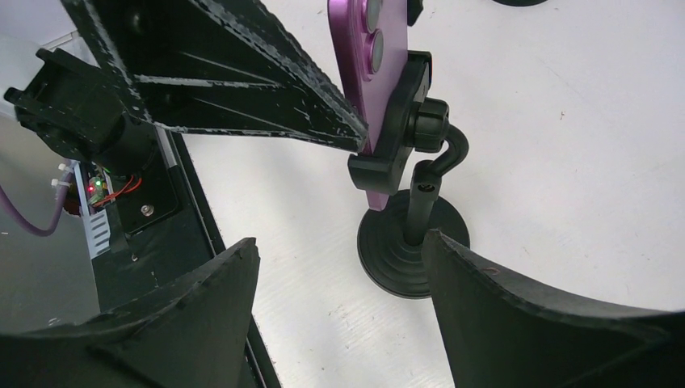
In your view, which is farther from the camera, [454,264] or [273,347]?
[273,347]

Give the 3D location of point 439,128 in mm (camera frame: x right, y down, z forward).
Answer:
(48, -33, 172)

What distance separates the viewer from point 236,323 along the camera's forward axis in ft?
0.37

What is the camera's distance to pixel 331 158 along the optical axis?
16.02 inches

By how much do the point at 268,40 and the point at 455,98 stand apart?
0.37 meters

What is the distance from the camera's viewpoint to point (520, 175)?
37.0 cm

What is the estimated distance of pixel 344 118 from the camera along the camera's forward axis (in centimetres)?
11.7

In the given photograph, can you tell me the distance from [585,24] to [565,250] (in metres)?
0.31

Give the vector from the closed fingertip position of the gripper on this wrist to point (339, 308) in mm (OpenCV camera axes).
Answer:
(-2, 90, 187)

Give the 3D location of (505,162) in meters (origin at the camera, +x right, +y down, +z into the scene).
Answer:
(0.177, -0.037, 0.378)

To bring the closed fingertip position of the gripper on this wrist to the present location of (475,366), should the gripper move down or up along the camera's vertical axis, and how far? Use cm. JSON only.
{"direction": "down", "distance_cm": 3.4}

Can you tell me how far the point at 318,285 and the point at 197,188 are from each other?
191mm

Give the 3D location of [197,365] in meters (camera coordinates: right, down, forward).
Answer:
(-0.031, 0.036, 0.074)

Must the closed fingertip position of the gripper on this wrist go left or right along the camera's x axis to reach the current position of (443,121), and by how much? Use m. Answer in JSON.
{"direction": "right", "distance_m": 0.051}

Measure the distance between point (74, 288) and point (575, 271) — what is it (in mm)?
518

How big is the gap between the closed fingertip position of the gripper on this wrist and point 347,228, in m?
0.22

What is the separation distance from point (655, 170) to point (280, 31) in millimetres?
424

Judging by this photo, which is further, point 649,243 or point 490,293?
point 649,243

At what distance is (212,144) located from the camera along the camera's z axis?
17.23 inches

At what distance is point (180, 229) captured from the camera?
39.4 cm

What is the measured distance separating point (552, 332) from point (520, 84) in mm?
419

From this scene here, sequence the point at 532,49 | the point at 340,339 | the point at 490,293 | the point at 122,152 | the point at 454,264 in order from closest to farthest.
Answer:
the point at 490,293 < the point at 454,264 < the point at 340,339 < the point at 122,152 < the point at 532,49

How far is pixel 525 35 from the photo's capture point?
449 millimetres

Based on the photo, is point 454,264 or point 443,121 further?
point 443,121

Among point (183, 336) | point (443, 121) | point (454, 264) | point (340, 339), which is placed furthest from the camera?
point (340, 339)

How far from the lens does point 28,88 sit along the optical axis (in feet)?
1.02

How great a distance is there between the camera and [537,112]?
0.40 m
